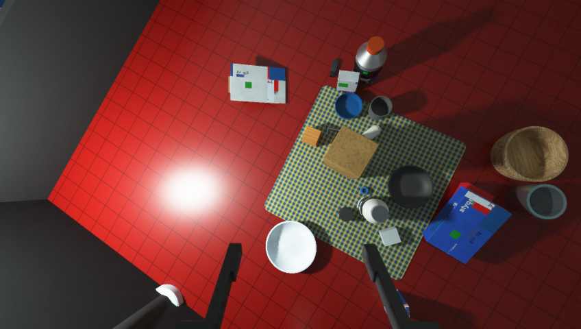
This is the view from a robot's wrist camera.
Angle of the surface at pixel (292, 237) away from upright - 90°
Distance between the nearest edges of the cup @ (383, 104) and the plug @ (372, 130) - 1.2 cm
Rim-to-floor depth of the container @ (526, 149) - 4.8 cm
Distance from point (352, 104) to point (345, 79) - 7.0 cm
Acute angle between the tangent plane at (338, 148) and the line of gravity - 90°
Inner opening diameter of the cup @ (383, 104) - 4.3 cm
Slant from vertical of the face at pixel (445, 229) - 73°
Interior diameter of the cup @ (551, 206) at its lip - 5.6 cm
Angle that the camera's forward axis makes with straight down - 9°
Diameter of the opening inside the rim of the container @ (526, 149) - 10.2 cm
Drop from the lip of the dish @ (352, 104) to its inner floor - 1.7 cm
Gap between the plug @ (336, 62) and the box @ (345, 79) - 1.4 cm
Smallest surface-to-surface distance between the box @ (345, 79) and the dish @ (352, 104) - 1.0 cm
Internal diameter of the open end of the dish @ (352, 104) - 6.0 cm
